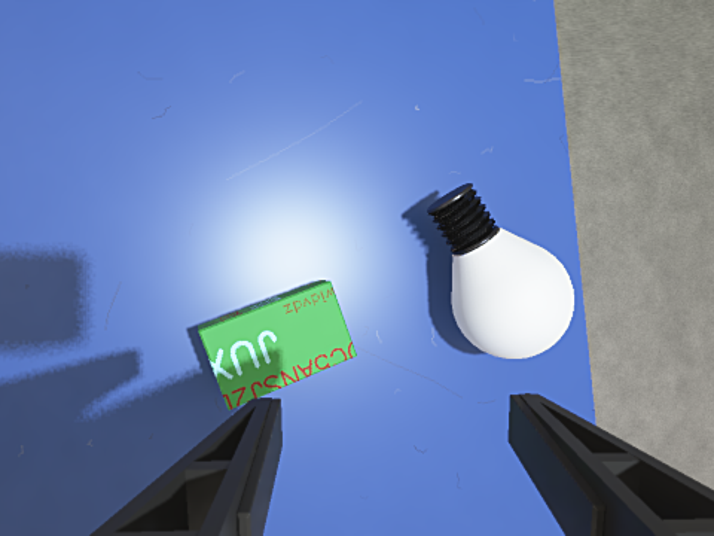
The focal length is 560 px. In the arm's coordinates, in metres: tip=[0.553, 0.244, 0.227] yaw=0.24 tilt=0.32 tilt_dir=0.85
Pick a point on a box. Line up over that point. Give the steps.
Box: at (277, 343)
Spot straight below the gripper: (282, 339)
Offset right in the image ≈ -0.002 m
Offset up in the image ≈ -0.001 m
Image right, in the arm's axes = (cos(yaw), sin(yaw)) = (cos(0.24), sin(0.24)) = (0.971, 0.238)
Image up, in the arm's axes = (-sin(yaw), cos(yaw)) = (-0.238, 0.971)
Move = offset right · image right + offset up · image up = -0.002 · (0.971, 0.238) + (-0.001) · (-0.238, 0.971) = (-0.002, -0.001) m
Target = tip + move = (0.553, 0.244) + (-0.002, -0.001) = (0.551, 0.243) m
Length of the move = √((-0.002)² + (-0.001)²) = 0.002 m
Lined up to begin with (within 0.02 m)? 0.002 < 0.02, so yes
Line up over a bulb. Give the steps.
Bulb: at (502, 282)
Spot straight below the gripper: (282, 339)
Offset right in the image ≈ 0.094 m
Offset up in the image ≈ 0.023 m
Image right, in the arm's axes = (cos(yaw), sin(yaw)) = (cos(0.24), sin(0.24)) = (0.971, 0.238)
Image up, in the arm's axes = (-sin(yaw), cos(yaw)) = (-0.238, 0.971)
Move = offset right · image right + offset up · image up = 0.094 · (0.971, 0.238) + 0.023 · (-0.238, 0.971) = (0.086, 0.045) m
Target = tip + move = (0.553, 0.244) + (0.086, 0.045) = (0.639, 0.289) m
Length of the move = √(0.086² + 0.045²) = 0.097 m
Lined up to begin with (within 0.02 m)? 0.097 ≥ 0.02, so no
